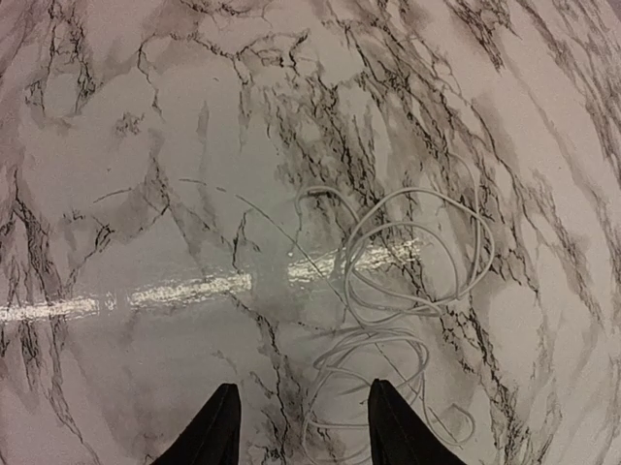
the spot at (x=296, y=265) distance to camera (meters): 0.154
the spot at (x=223, y=441) compared to the spot at (x=403, y=367), nearer: spot at (x=223, y=441)
shallower of the spot at (x=235, y=346) and the spot at (x=538, y=235): spot at (x=235, y=346)
camera-to-spot at (x=181, y=35) distance (meters): 0.166
the spot at (x=408, y=278) camera distance (meters): 0.158
real distance the spot at (x=181, y=35) to the spot at (x=296, y=265) (meters): 0.149
